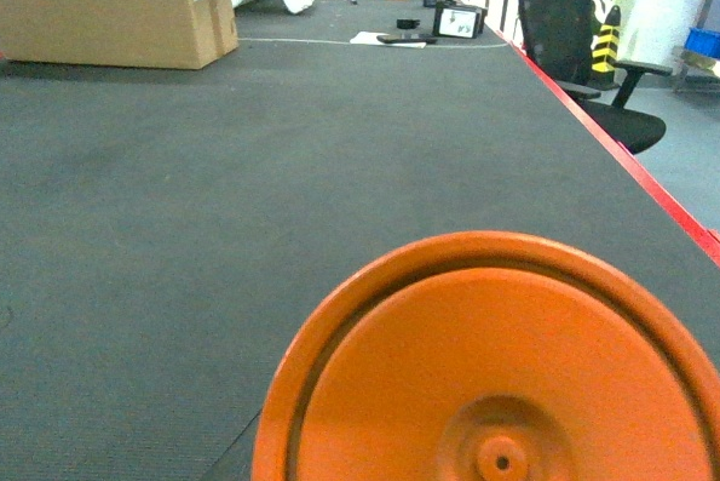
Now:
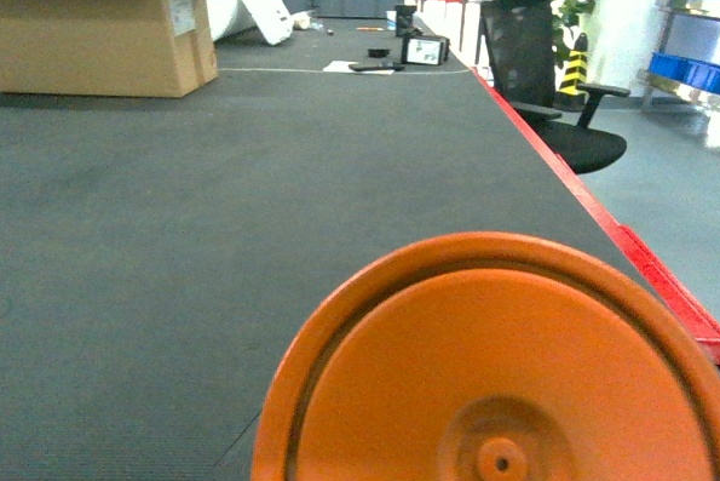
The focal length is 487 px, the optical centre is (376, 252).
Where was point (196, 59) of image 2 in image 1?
[216, 28]
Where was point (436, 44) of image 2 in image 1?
[471, 15]
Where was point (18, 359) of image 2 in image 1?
[18, 387]
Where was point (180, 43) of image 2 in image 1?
[199, 8]
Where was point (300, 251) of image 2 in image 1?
[341, 254]
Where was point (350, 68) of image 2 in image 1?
[378, 40]
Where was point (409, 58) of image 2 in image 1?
[442, 30]
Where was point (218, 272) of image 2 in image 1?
[248, 278]
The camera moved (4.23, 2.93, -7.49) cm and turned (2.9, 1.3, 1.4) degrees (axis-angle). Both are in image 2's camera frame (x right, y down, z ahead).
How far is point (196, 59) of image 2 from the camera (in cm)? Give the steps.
In image 1: (216, 28)
Lens distortion: small
Corrected for the turn = (216, 28) rotated by (-2.9, -1.3, -1.4) degrees = (202, 60)
Disparity in x = 202 − 196 = 6 px, too small to triangulate
Depth by eye ≈ 122.8 cm
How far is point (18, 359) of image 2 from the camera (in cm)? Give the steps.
In image 1: (18, 387)
Lens distortion: small
Corrected for the turn = (18, 387) rotated by (-2.9, -1.3, -1.4) degrees = (-1, 426)
Disparity in y = 426 − 359 = 67 px
Pixels from centre = 426 − 252 = 174 px
Depth = (focal length × move down − pixels from centre × move ahead) / disparity = (487 × 2.93 − 174 × (-7.49)) / 67 = (1426.91 − (-1303.26)) / 67 = 2730.17 / 67 = 40.7 cm
